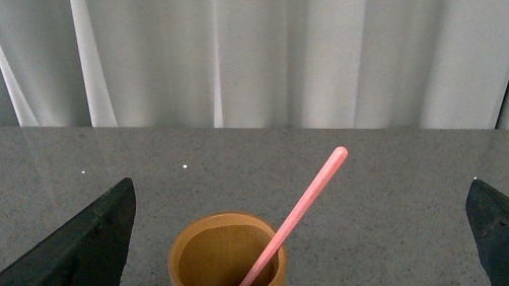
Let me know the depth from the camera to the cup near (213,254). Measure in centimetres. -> 31.6
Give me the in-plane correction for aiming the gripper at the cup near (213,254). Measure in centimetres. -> left 4.5 / down 19.4
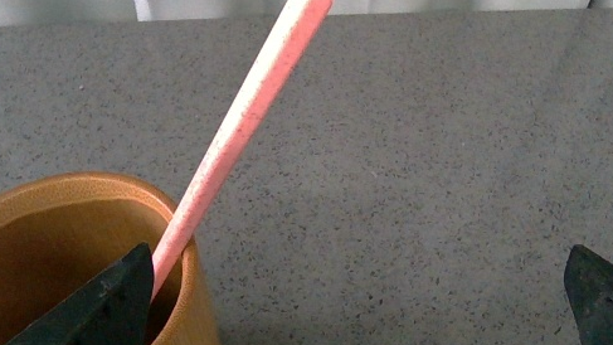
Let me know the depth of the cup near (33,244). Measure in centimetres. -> 16.7
